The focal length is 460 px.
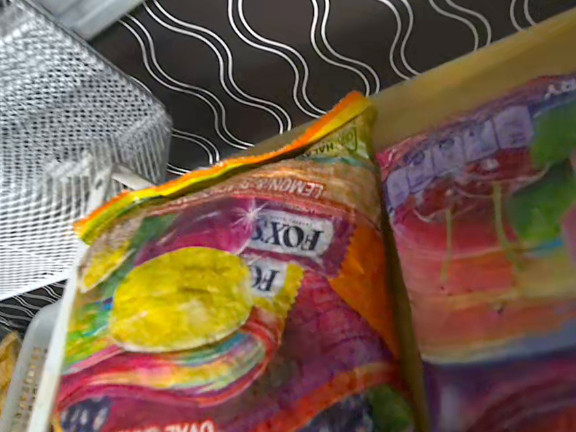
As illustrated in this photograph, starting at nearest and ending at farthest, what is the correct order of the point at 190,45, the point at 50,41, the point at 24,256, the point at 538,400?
the point at 538,400 < the point at 50,41 < the point at 24,256 < the point at 190,45

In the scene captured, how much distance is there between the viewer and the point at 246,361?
0.123 metres

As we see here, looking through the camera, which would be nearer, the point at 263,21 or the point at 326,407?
the point at 326,407

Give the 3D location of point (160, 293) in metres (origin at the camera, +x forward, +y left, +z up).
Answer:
(0.143, 0.039, -0.022)

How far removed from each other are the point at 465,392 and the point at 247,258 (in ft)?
0.229

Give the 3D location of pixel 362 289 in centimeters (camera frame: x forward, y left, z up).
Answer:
(12.4, -2.0, -1.8)

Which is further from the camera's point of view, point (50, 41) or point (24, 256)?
point (24, 256)

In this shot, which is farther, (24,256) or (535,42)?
(24,256)

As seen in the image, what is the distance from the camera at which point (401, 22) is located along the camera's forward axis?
0.299 meters

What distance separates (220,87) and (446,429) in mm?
313

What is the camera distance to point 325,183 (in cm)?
14.2

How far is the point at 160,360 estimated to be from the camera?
132 millimetres

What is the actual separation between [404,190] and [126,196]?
0.119 metres

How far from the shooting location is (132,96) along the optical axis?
294 millimetres

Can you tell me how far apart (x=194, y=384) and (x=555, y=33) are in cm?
14.8

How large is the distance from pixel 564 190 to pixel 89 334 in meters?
0.143

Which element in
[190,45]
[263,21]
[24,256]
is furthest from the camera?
[190,45]

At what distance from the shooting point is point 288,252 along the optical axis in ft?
0.438

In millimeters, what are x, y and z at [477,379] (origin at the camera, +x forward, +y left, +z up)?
(90, -38, -30)

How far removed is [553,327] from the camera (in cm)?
8.5

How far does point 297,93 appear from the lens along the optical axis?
0.360 m

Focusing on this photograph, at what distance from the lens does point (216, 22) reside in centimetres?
31.1

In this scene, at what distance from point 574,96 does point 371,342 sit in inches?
2.90
